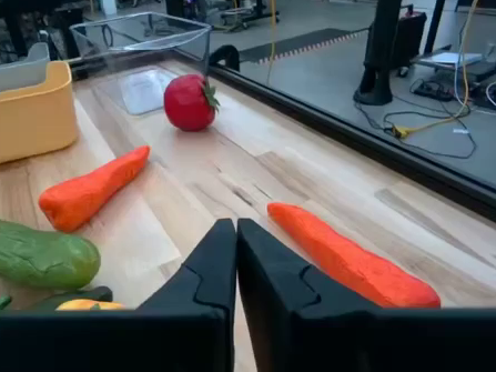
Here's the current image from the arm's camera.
To slide the carrot at <71, 200> away from the centre of the photo, which side of it should you push on, left or right?
Right
With the origin at the red tomato at <190, 100> and x increasing to the left in the image, is the carrot at <71, 200>'s x coordinate negative or positive?
Positive
